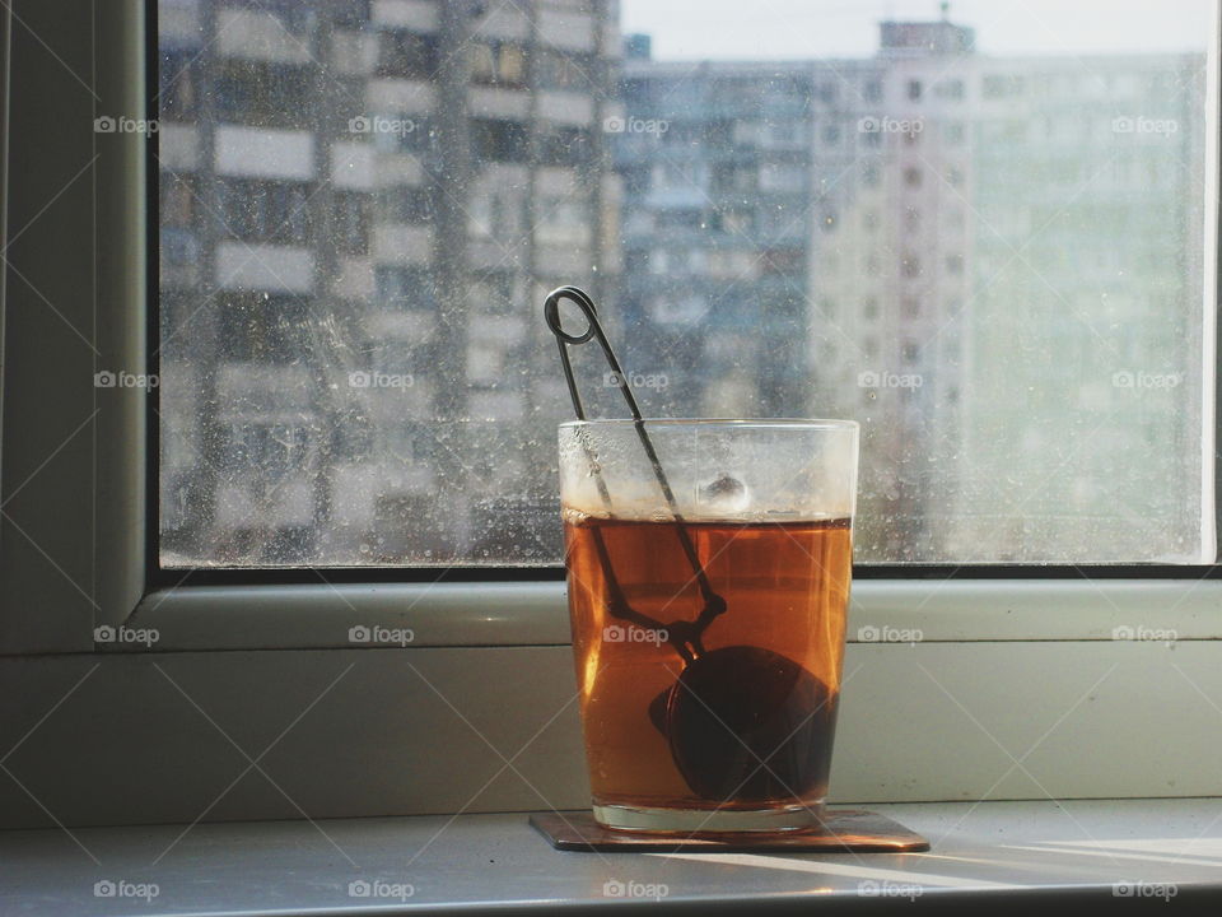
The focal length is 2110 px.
### Give me the depth of the glass of tea located at (x=709, y=614). Measure in centimetres.
55.5

### What's the depth to the metal tea infuser? Measure in centimetres.
55.4

### the camera and pixel (x=1212, y=400) less than 150 cm apart? (yes/no)
Yes

### Roughly how far is the metal tea infuser located at (x=716, y=688) from the glass of tea located at (x=709, y=614) in the actual scene? Measure in centimetres.
1.9

### Estimate how far from the lens the copper coaster is. Measure in centimetres.
55.6

### Pixel (x=191, y=270) — depth? Measure in centimetres.
63.2

### Please tell me the depth of pixel (x=119, y=307) as seen from the camera. Measure in centimetres.
60.5

